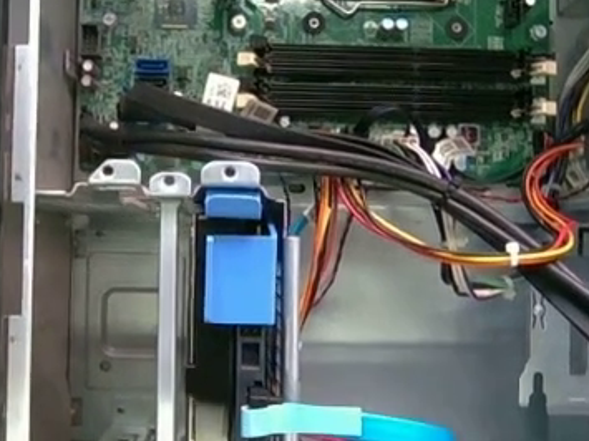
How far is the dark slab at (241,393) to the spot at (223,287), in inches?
about 1.3 in
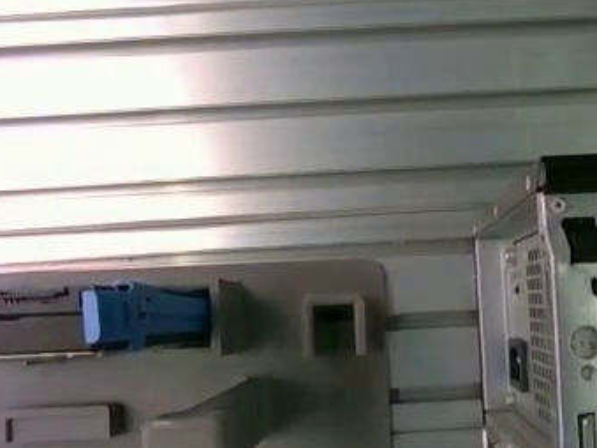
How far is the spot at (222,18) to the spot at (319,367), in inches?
about 7.9 in
